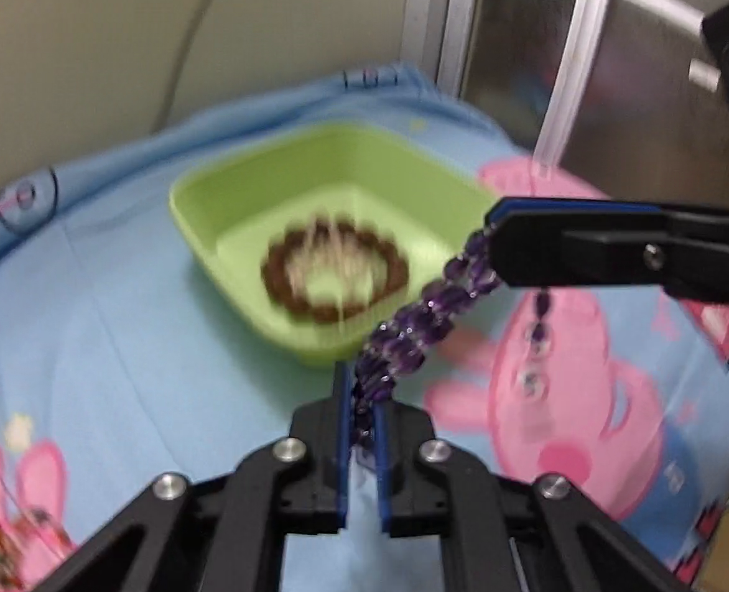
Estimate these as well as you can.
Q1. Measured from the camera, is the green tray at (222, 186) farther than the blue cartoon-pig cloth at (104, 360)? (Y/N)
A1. Y

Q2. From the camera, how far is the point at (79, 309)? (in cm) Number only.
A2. 21.3

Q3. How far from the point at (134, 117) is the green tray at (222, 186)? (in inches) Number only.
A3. 6.7

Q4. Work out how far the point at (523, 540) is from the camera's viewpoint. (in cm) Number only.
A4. 6.3

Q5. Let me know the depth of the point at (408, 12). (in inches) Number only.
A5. 17.8

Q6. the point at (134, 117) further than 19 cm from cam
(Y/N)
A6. Y

